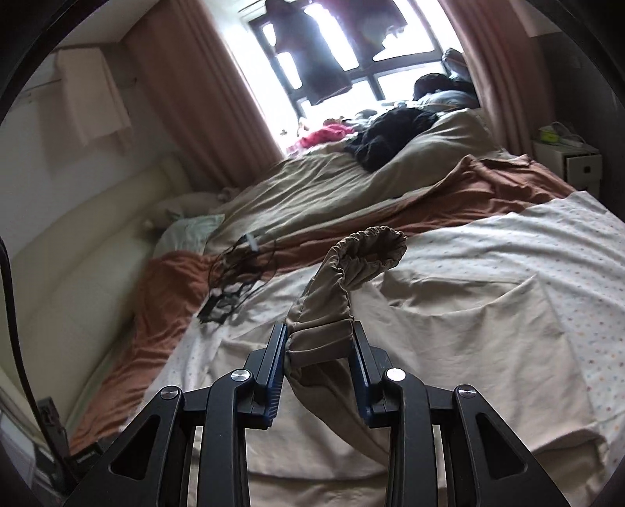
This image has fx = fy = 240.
**Question:** In this picture, how far from the camera is the point at [308, 312]?
A: 0.12 meters
B: 0.06 meters
C: 0.03 meters
**Answer:** A

**Question:** What is the Euclidean distance between the point at [234, 182] and the point at [245, 156]?
A: 0.20 meters
B: 0.12 meters
**Answer:** A

**Question:** What depth does the camera see the point at [234, 182] at?
A: 1.41 meters
B: 2.88 meters
**Answer:** A

